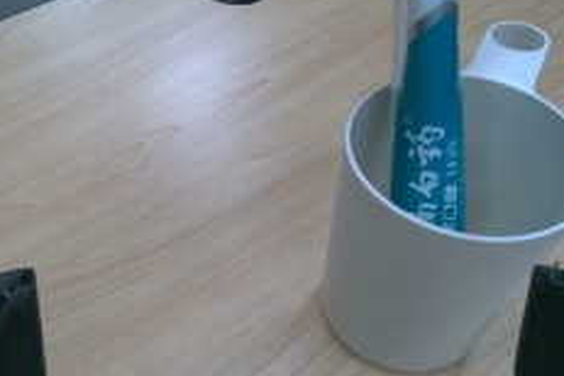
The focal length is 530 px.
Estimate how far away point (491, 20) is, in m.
0.38
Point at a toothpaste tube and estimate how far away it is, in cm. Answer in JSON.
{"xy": [428, 177], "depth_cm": 16.6}
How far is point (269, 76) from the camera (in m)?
0.35
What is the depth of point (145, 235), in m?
0.27
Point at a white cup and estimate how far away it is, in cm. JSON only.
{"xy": [421, 279], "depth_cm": 16.5}
